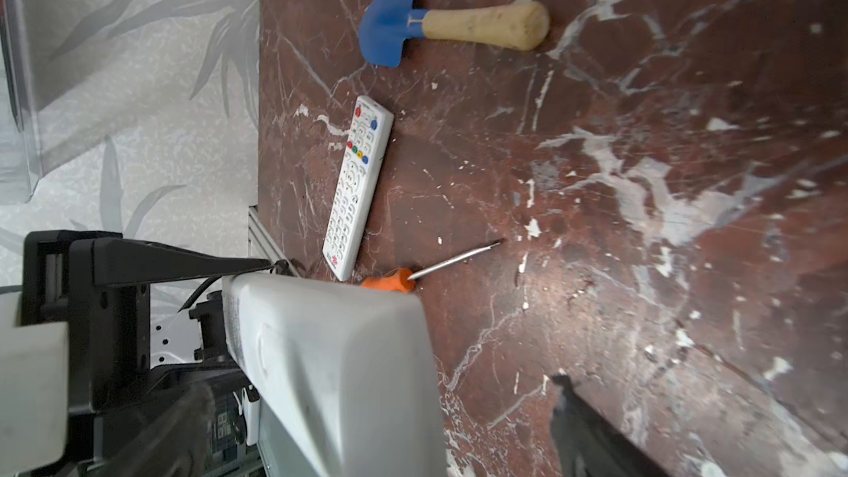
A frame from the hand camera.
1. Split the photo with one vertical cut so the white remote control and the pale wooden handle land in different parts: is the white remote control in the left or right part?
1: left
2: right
1
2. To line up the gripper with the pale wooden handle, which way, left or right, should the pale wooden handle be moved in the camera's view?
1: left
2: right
1
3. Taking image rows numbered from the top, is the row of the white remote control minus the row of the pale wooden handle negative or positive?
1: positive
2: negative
1
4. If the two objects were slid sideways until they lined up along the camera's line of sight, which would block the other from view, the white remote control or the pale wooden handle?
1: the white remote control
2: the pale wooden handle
2
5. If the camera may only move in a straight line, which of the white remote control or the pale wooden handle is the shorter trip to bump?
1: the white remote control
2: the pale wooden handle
2
